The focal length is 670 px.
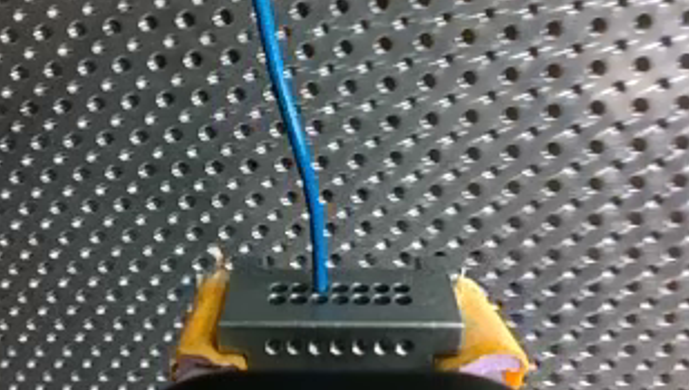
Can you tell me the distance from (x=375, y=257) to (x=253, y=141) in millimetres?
95

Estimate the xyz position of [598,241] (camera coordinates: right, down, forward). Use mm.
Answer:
(134, 25, 359)

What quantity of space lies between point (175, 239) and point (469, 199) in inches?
6.72

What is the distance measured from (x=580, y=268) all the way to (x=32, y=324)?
338 millimetres

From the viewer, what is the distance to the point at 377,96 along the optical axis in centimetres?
34.5

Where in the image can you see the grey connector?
[342,308]

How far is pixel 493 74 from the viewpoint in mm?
334

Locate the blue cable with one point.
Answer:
(286, 94)

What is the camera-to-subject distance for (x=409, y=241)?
1.222 ft

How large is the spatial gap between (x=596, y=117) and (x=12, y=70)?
30.8 cm

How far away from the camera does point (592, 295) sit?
1.217ft

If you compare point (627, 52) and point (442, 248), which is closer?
point (627, 52)

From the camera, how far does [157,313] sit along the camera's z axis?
412mm

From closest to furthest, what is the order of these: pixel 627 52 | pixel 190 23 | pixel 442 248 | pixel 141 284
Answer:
pixel 627 52
pixel 190 23
pixel 442 248
pixel 141 284

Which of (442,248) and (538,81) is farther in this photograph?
(442,248)

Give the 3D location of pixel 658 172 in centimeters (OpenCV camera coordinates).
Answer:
(15.7, -1.1, 34.1)

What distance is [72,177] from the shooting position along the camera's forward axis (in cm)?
38.5

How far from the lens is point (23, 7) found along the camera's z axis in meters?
0.351

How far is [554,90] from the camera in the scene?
1.092 ft
